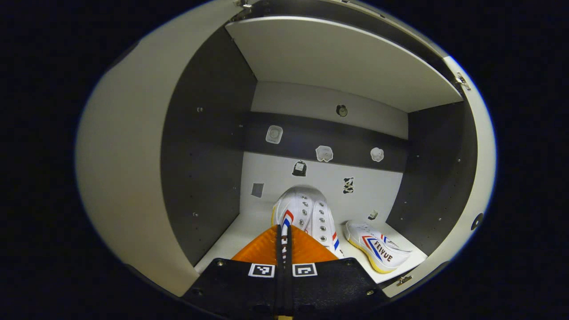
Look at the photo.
The image puts the spot at (345,146) at a depth of 33.2 cm.
Of the spot at (230,172) and the spot at (244,170), the more remote from the camera is the spot at (244,170).
The estimated depth of the spot at (229,108) from the camera is 22.2 cm.
